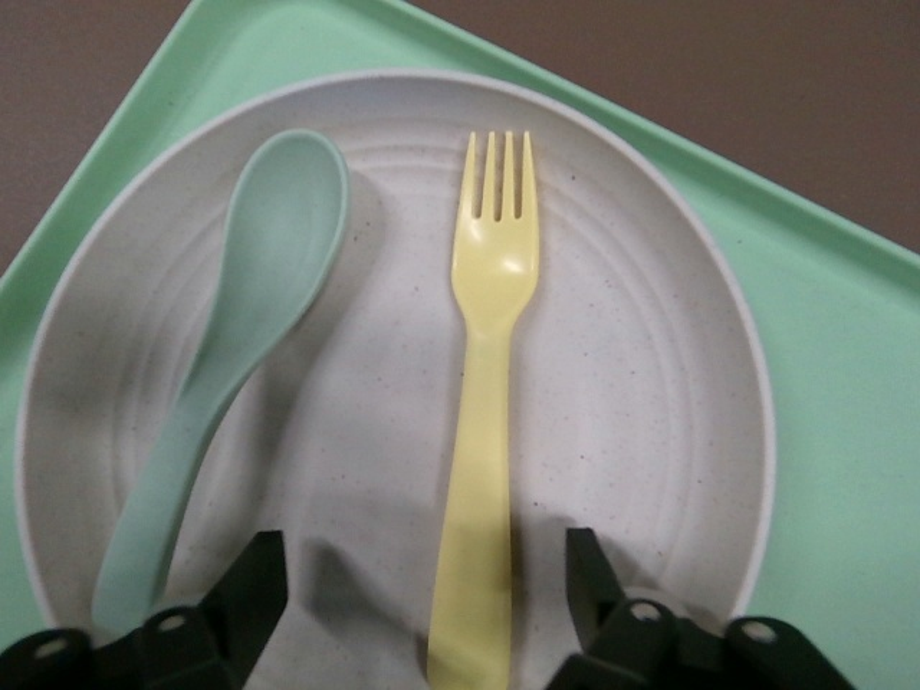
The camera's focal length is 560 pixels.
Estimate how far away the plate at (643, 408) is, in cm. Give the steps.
Real span ~ 19.0 cm
Edge pixels: (28, 379), (766, 379)
Span in pixels = 766 - 28 = 738 px
Distance from the camera = focal length * real span / span in pixels = 560 * 19.0 / 738 = 14.4 cm
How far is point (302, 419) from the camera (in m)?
0.17
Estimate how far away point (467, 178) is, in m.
0.16
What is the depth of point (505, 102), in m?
0.15
